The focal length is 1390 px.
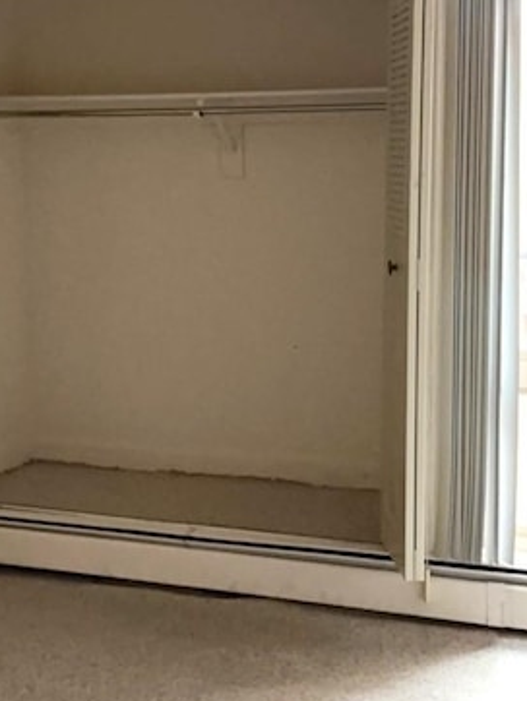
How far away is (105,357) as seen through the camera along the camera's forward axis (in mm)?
5968

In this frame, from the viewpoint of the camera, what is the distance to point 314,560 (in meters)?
4.56

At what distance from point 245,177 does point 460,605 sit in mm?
2037

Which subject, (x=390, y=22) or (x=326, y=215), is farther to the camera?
(x=326, y=215)

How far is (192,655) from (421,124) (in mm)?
1730

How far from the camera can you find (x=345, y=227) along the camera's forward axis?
214 inches

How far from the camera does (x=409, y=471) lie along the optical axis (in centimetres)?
422

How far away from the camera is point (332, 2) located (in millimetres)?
5419

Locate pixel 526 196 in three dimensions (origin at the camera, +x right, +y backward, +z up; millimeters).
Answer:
(839, -4461, 493)

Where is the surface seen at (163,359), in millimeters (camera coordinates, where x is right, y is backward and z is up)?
(-423, -5862, -37)

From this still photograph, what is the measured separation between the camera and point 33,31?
5.86 m

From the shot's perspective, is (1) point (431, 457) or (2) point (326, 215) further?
(2) point (326, 215)

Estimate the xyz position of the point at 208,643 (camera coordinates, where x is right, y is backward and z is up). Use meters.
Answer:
(-0.17, -4.28, -0.91)

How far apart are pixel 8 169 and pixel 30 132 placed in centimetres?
20

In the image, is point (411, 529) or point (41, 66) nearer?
point (411, 529)

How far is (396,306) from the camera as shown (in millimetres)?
4314

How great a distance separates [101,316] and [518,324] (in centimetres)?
225

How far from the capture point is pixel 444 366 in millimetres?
4307

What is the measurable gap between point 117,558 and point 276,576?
59 centimetres

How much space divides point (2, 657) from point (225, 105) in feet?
7.42

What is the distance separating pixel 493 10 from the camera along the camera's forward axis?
415 centimetres
